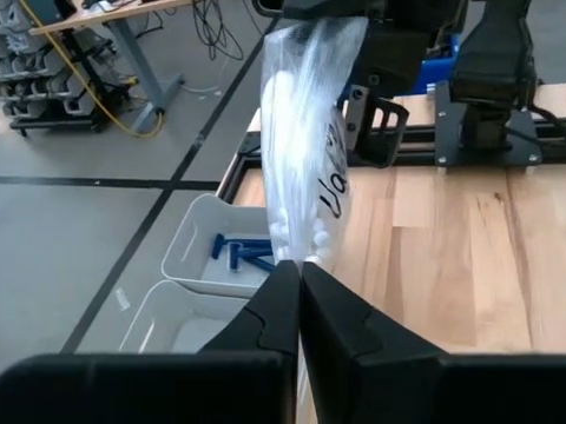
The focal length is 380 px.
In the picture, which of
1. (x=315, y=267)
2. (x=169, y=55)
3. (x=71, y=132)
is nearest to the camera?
(x=315, y=267)

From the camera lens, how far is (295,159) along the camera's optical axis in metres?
0.13

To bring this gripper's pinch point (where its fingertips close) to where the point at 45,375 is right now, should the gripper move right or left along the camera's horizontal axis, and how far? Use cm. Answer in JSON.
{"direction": "left", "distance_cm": 2.6}

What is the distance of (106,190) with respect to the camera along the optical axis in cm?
217.4

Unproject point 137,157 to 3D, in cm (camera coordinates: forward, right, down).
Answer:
(234.3, -91.3, -34.3)

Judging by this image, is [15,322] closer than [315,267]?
No

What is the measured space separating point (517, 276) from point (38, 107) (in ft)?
10.29

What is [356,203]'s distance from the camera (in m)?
0.55

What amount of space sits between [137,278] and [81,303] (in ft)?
0.88

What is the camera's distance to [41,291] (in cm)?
174.4

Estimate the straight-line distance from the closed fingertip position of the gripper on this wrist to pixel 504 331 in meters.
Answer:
0.37

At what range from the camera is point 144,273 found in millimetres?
1668

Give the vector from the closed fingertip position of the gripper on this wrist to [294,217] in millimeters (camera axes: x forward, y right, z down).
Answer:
(12, -1, -18)

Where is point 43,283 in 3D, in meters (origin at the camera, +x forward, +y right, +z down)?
(1.779, -1.166, 0.346)

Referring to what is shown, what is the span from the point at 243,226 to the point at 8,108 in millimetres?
3098

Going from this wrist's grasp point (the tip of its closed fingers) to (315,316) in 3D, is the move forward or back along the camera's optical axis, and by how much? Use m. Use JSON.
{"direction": "back", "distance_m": 0.029}

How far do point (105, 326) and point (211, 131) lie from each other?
1301 mm

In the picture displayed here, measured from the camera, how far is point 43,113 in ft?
8.91

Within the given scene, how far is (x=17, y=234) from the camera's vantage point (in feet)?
6.84

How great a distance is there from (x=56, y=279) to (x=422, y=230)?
182.6 cm

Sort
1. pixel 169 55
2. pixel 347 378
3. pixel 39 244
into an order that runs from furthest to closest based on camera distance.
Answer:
pixel 169 55
pixel 39 244
pixel 347 378

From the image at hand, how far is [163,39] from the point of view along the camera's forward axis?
3620 mm

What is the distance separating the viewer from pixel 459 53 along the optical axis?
17.80 inches

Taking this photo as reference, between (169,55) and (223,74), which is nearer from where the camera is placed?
(223,74)

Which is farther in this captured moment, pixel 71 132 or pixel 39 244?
pixel 71 132

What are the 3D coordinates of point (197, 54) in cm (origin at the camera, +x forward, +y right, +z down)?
(316.1, -71.9, -131.7)

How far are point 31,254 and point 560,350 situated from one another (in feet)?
7.34
